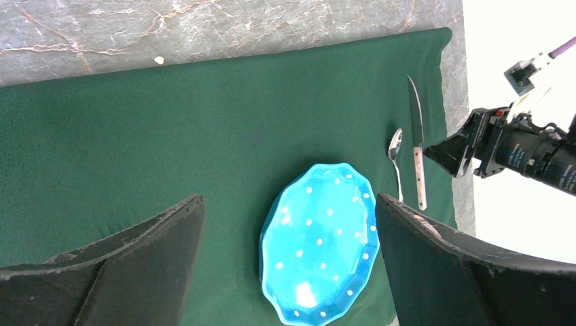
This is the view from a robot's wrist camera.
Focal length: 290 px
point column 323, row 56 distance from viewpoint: 349mm
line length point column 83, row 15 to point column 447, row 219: 659mm
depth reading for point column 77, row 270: 62mm
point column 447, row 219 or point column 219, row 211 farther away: point column 447, row 219
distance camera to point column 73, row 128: 203mm
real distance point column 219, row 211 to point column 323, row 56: 215mm
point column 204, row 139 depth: 265mm
